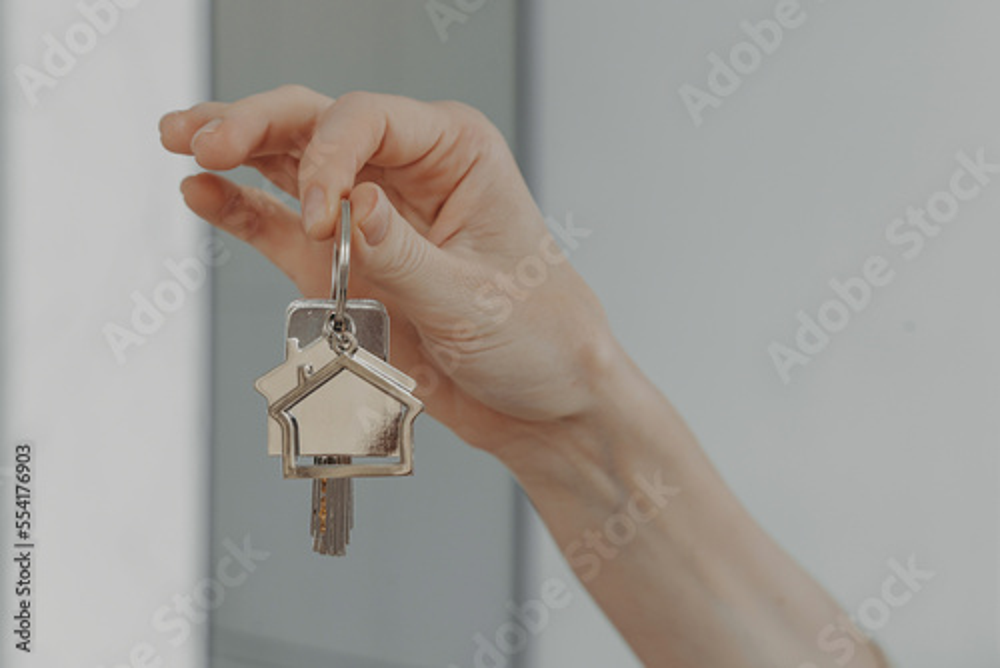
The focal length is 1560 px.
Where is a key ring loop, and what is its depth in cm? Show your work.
Position in the image: (341, 267)
Endpoints: (339, 327), (345, 201)
Apparent span = sqrt((345 - 339)^2 + (327 - 201)^2) = 126 px
Actual span: about 2.9 cm
Distance = focal length * actual span / apparent span = 1560 * 2.9 / 126 = 35.9 cm
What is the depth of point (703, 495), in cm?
50.1
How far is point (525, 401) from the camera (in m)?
0.46
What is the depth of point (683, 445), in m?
0.49
